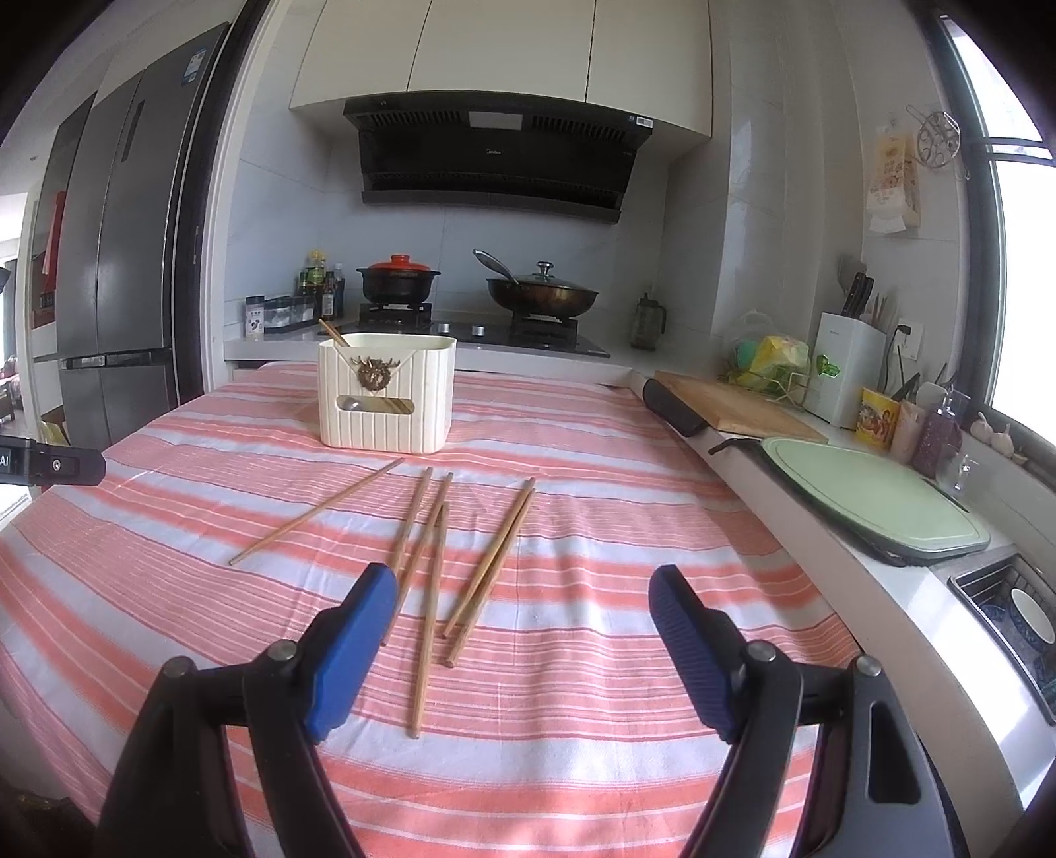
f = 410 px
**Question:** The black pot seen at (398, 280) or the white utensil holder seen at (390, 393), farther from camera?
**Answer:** The black pot

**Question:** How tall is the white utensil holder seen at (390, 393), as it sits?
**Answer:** About 4.7 inches

